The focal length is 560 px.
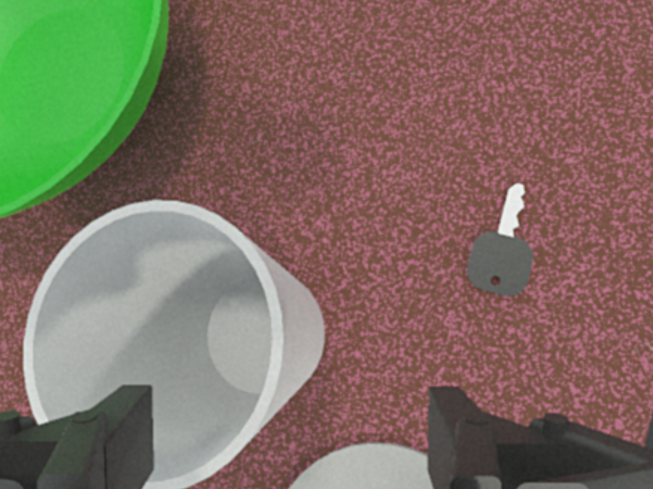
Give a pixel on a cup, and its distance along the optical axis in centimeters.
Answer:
(172, 333), 22.9 centimeters

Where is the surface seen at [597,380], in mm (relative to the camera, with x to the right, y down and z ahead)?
(104, 52, 218)

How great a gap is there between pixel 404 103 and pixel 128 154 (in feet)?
0.458

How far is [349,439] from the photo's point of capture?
0.237 m

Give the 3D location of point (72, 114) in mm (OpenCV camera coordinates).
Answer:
(-132, -68, 287)

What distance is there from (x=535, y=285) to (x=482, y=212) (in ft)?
0.120

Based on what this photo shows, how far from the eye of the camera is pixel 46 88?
11.54 inches

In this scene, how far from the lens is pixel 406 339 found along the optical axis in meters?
0.237

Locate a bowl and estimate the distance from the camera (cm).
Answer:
(2,35), 30.3 cm

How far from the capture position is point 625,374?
8.52 inches

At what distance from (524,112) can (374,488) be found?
0.167 metres

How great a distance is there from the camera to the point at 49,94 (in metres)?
0.292

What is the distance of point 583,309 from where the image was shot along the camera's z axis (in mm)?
223

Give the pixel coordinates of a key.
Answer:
[503, 254]

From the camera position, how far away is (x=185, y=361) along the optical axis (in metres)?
0.234

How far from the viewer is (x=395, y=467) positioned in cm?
22.7
